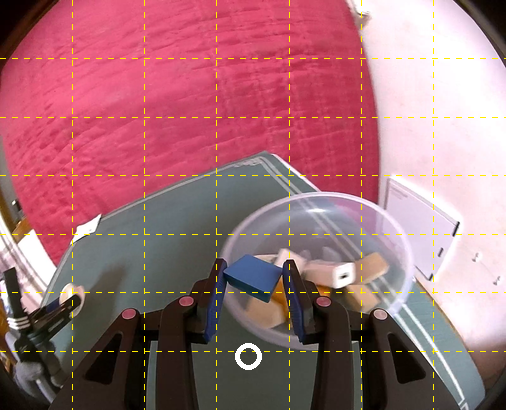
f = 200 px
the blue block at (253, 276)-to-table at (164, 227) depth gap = 276 millimetres
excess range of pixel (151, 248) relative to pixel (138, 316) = 275 millimetres
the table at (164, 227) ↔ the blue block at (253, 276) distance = 334 millimetres
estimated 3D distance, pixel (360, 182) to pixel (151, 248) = 798 millimetres
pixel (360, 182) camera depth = 741 millimetres
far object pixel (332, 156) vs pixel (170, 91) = pixel (332, 156)
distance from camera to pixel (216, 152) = 582 millimetres
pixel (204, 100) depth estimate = 493 millimetres
